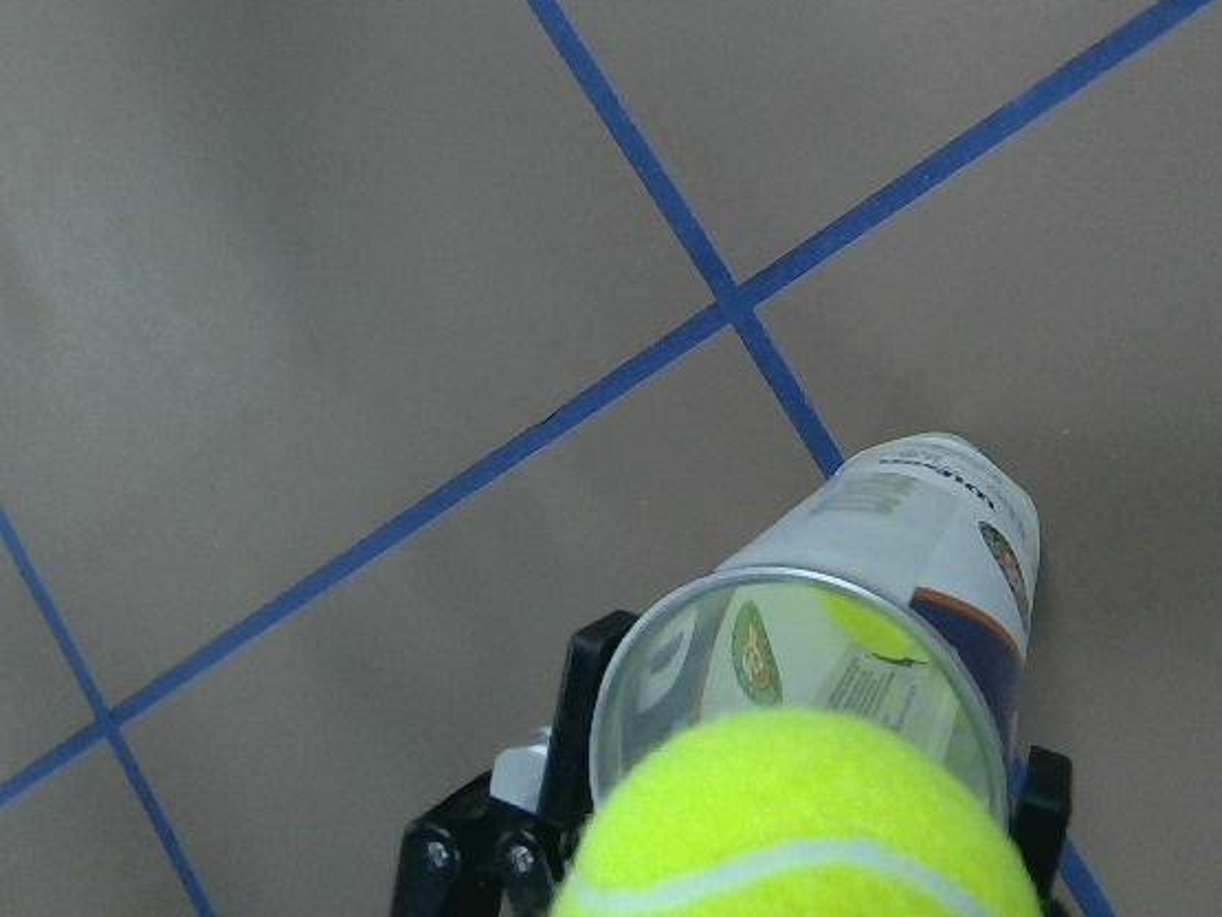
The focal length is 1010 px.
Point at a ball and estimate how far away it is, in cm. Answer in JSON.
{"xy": [770, 812], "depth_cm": 11.6}
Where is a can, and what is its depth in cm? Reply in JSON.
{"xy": [875, 608], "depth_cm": 17.7}
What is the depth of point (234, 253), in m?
0.464
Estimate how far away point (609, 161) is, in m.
0.401
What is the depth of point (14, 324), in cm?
51.2
